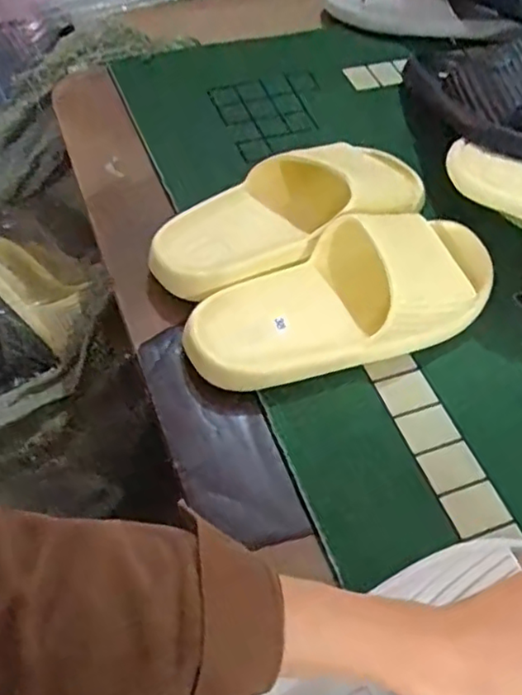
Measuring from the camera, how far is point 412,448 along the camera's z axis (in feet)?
1.44

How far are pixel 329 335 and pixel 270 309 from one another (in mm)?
47

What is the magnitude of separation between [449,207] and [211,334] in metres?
0.24

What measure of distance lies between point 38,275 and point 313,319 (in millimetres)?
471

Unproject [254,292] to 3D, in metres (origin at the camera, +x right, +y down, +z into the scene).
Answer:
(-0.005, -0.041, 0.476)

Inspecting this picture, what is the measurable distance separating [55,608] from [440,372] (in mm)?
315

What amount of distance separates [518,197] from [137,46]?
0.45 metres

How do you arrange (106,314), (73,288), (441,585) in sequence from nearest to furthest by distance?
(441,585)
(106,314)
(73,288)

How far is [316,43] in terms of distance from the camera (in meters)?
0.72

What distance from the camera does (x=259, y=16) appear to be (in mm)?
787

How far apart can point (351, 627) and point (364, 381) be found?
0.21 meters

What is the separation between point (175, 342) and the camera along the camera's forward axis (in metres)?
0.47

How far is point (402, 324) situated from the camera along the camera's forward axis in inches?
17.92

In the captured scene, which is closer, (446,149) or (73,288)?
(446,149)

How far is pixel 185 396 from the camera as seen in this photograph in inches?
17.39

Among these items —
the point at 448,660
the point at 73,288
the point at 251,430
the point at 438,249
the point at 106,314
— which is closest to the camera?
the point at 448,660

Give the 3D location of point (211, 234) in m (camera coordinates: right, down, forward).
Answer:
(-0.038, -0.087, 0.490)

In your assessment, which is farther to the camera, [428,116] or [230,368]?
[428,116]

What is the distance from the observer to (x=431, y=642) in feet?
0.93

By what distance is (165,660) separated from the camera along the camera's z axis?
0.27 metres

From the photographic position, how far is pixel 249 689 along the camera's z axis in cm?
29.2

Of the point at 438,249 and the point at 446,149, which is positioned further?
the point at 446,149

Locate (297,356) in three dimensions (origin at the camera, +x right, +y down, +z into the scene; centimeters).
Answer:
(2.6, 0.7, 45.6)
